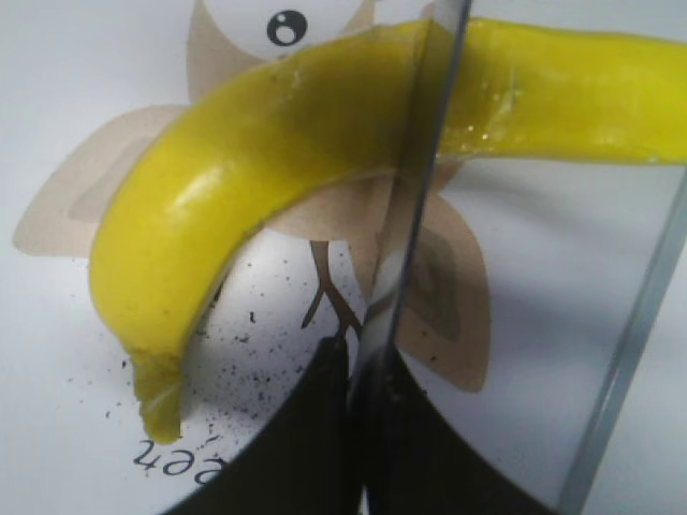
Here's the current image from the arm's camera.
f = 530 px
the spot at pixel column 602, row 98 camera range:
0.12m
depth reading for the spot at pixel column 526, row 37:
0.12m
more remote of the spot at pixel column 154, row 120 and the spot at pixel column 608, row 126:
the spot at pixel column 154, row 120
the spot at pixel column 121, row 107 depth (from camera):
0.14m
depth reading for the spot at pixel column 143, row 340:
0.13m
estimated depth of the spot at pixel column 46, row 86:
0.14m
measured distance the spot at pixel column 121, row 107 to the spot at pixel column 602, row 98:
0.12m
